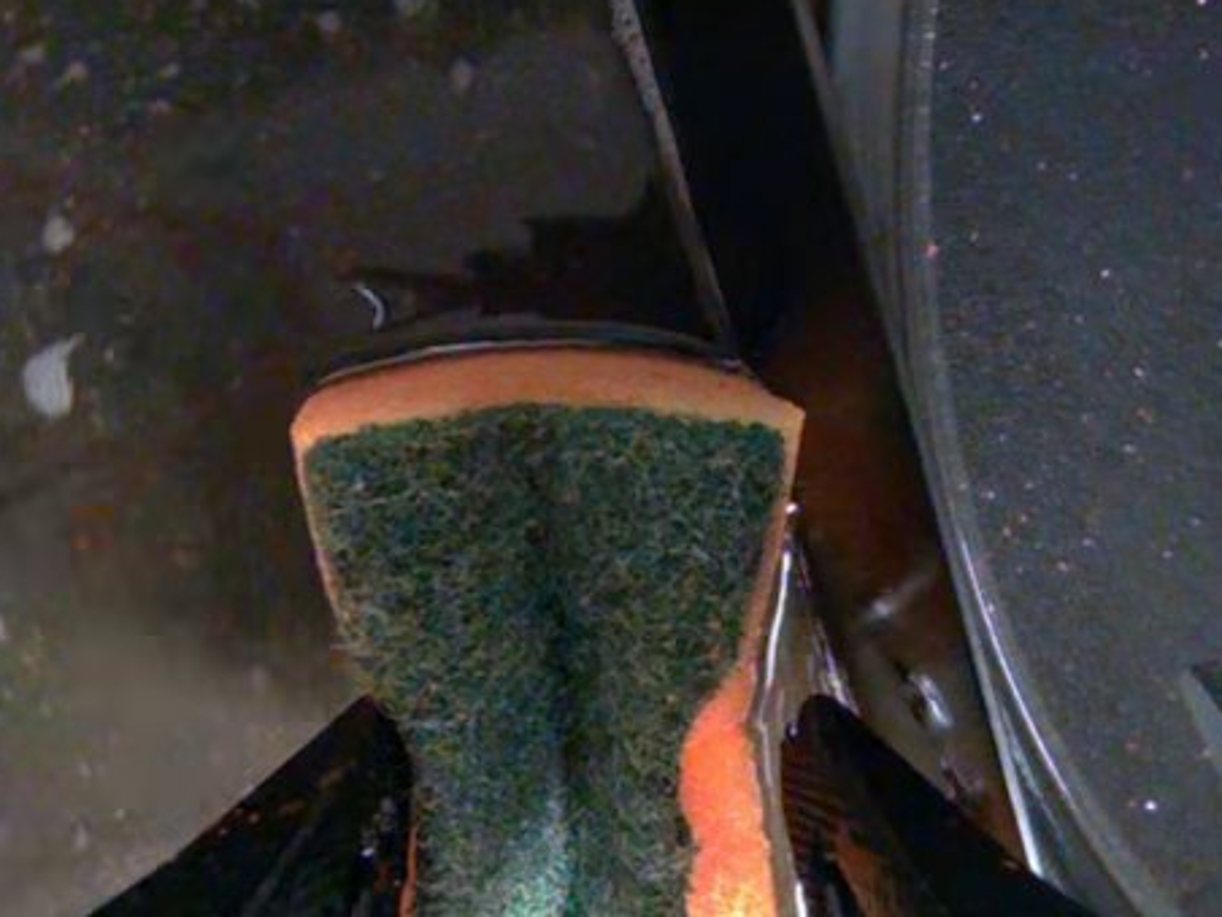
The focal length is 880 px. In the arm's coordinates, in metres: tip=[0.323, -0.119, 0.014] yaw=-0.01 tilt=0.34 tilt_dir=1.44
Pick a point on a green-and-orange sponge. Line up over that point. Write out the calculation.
Green-and-orange sponge: at (533, 618)
Where the gripper would land: (588, 742)
Offset right in the picture: about -0.006 m
Offset up in the picture: about 0.015 m
Picture right, in the arm's axes = (cos(yaw), sin(yaw)) = (cos(-0.01), sin(-0.01)) = (1.000, -0.010)
Picture up, in the arm's axes = (-sin(yaw), cos(yaw)) = (0.010, 1.000)
Move = offset right * picture right + offset up * picture up = -0.006 * (1.000, -0.010) + 0.015 * (0.010, 1.000) = (-0.006, 0.015) m
Goal = tip + move = (0.323, -0.119) + (-0.006, 0.015) = (0.317, -0.104) m
Distance to move = sqrt((-0.006)^2 + 0.015^2) = 0.016 m
Lined up before moving (within 0.02 m)? 0.016 < 0.02, so yes
